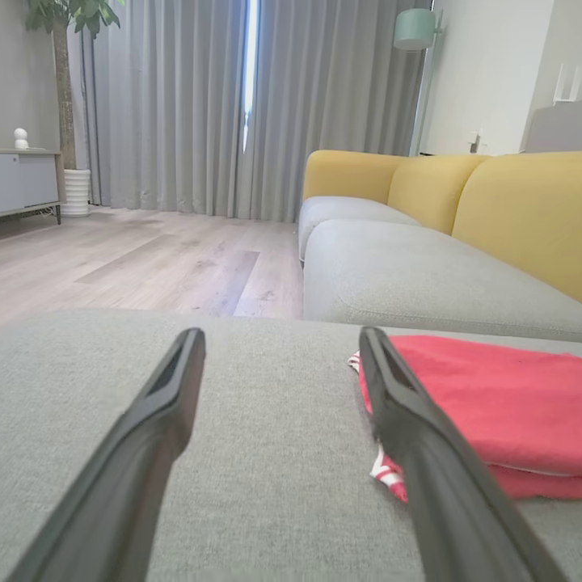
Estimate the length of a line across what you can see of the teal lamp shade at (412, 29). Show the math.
Real size ~ 28.9 cm
Opposite edges: (395, 29), (436, 29)
Apparent size = 436 - 395 = 41 px
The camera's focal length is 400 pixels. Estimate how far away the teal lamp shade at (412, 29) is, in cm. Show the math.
Distance from the camera = focal length * real size / apparent size = 400 * 28.9 / 41 = 282.0 cm
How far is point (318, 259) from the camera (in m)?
1.152
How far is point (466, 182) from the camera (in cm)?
165.7
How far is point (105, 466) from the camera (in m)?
0.064
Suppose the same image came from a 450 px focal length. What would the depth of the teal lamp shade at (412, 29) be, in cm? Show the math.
Distance from the camera = focal length * real size / apparent size = 450 * 28.9 / 41 = 317.2 cm
